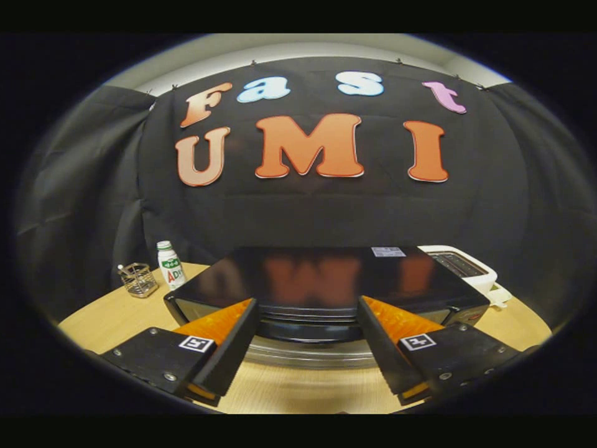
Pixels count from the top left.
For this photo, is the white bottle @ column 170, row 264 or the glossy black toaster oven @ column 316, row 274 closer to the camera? glossy black toaster oven
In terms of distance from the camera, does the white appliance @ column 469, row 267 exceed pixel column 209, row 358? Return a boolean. true
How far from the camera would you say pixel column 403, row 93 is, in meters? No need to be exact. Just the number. 0.52
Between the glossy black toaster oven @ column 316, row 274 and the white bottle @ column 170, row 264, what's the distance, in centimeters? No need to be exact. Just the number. 41
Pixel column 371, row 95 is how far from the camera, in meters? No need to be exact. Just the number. 0.55
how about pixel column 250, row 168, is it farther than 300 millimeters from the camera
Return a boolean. true
